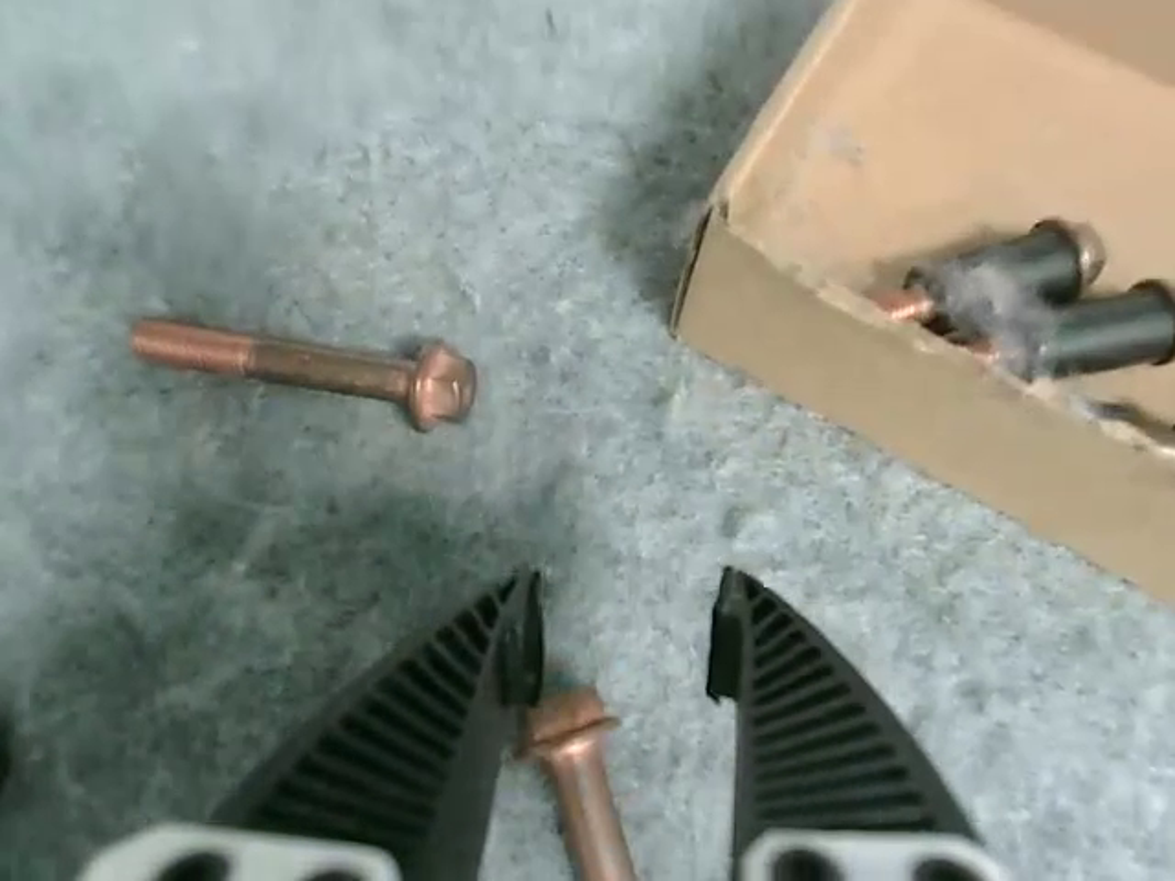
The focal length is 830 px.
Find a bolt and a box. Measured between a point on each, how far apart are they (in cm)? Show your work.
Bolt: pixel (303, 364), depth ≈ 17.5 cm
Box: pixel (863, 368), depth ≈ 16.3 cm
Offset in the image plane ≈ 11.5 cm
Depth offset = 17.5 - 16.3 = 1.2 cm
Total distance = √(offset in the image plane² + depth offset²) = √(11.5² + 1.2²) = 11.6 cm
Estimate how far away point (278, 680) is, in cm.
15.7
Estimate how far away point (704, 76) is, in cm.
22.7
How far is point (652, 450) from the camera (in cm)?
18.2
